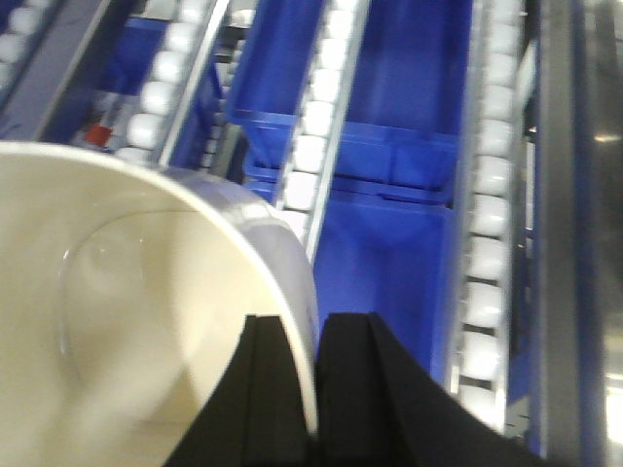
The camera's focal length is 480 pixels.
Which is at a greater distance from the camera, the surface at <129, 194> or the surface at <257, 322>?
surface at <129, 194>
How far does the camera sit from the white bin at pixel <117, 321>? Give it in cm. Roughly is fine. Just the number.
17
Depth estimate for the surface at <612, 283>, please. Give it in cm. Roughly is fine. Just the number.
32
